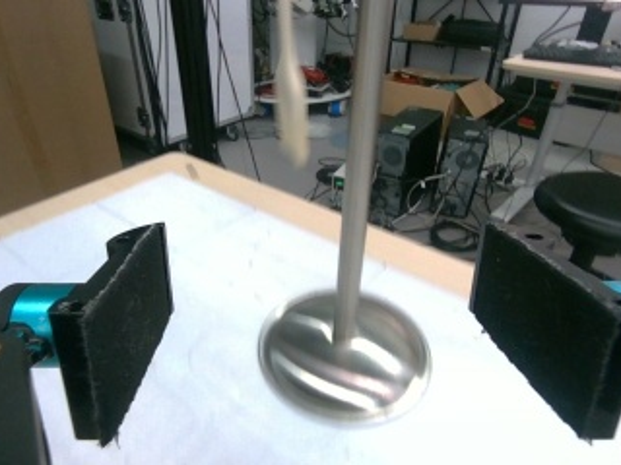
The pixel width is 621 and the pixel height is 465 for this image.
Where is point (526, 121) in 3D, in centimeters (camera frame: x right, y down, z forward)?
(125.8, -65.4, 256.3)

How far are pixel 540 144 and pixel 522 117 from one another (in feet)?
2.807

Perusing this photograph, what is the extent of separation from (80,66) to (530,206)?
202.6 cm

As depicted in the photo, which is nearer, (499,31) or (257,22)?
(499,31)

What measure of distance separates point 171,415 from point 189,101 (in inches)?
53.02

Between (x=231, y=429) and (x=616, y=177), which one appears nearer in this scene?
(x=231, y=429)

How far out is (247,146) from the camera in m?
2.613

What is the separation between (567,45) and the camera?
153.0 centimetres

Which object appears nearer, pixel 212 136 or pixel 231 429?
pixel 231 429

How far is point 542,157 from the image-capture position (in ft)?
6.040

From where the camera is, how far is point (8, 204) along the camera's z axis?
1.669 metres

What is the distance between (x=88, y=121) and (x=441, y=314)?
6.161ft

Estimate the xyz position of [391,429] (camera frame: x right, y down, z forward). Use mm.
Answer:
(58, 143, 311)

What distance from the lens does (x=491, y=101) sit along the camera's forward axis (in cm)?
251.6

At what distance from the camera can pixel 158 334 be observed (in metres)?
0.091

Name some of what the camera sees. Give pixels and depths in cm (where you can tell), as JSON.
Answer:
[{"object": "stand", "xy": [358, 194], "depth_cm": 28.4}, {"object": "pale blurred strip", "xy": [288, 88]}]

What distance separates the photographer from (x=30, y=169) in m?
1.684

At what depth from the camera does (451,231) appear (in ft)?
5.903
